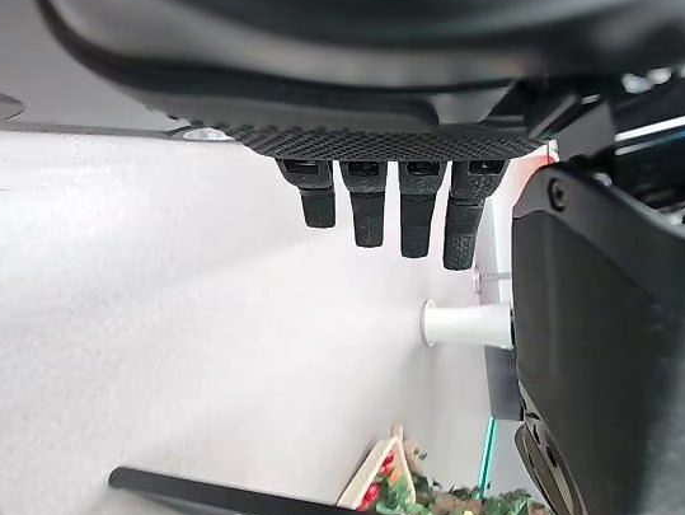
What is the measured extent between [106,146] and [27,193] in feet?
0.45

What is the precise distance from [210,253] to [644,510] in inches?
31.77

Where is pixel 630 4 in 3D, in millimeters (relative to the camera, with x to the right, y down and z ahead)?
(29, -25, 37)

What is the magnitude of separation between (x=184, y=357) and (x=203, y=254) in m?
0.20

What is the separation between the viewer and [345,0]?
42 mm

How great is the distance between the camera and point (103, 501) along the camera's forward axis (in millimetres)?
564

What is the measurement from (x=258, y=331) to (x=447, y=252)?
2.507ft

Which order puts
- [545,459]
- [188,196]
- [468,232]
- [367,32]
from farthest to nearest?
1. [188,196]
2. [468,232]
3. [545,459]
4. [367,32]

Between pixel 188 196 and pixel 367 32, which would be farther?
pixel 188 196

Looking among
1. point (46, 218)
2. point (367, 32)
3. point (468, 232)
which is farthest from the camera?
point (46, 218)

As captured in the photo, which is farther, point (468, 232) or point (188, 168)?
point (188, 168)

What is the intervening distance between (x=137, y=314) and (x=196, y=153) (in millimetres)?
330

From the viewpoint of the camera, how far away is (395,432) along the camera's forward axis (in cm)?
146.7

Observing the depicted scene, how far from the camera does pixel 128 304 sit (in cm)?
64.5

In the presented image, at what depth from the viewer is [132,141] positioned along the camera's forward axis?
689 millimetres

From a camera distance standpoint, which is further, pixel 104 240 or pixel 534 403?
pixel 104 240

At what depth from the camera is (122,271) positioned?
2.114ft

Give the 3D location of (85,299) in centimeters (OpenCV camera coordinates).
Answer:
(-36.4, 6.2, 59.3)

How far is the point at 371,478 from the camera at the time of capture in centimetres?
115.8

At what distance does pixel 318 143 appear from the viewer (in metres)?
0.08

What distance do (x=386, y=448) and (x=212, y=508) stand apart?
2.941 ft

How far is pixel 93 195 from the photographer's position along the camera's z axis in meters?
0.62

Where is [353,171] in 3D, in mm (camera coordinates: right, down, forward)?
(4, -28, 127)
